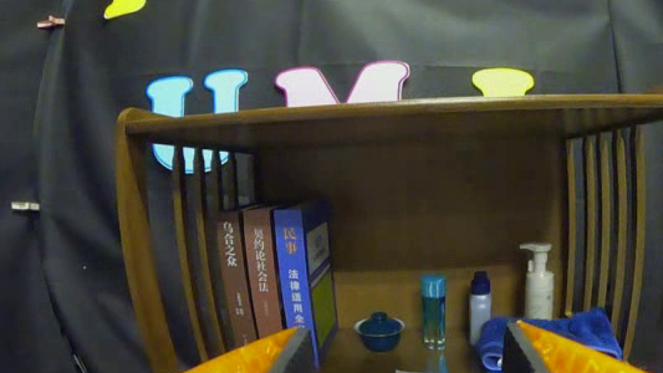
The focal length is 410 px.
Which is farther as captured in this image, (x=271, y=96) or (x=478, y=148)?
(x=271, y=96)

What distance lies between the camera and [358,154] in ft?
2.183

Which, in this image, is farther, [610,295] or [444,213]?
[444,213]

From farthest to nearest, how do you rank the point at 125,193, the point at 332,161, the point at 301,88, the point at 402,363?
the point at 301,88 > the point at 332,161 > the point at 402,363 > the point at 125,193

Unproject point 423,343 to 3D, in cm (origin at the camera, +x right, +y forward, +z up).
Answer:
(13.1, 57.4, -28.0)

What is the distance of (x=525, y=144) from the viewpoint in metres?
0.599

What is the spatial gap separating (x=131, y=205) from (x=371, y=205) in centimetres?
38.6

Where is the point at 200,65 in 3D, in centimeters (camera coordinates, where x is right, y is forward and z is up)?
(-36.1, 101.1, 36.1)

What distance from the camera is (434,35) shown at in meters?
0.897

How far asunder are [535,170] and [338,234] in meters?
0.346

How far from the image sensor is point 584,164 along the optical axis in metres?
0.497

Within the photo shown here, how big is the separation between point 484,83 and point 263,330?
766mm

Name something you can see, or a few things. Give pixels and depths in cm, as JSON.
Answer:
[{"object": "flat top board", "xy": [408, 110], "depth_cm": 31.4}]

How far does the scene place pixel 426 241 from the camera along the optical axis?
0.644 m

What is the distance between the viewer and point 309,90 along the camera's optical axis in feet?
3.149

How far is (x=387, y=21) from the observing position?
3.000ft

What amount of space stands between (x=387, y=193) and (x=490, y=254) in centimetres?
20.5

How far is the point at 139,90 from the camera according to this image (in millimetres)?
1044
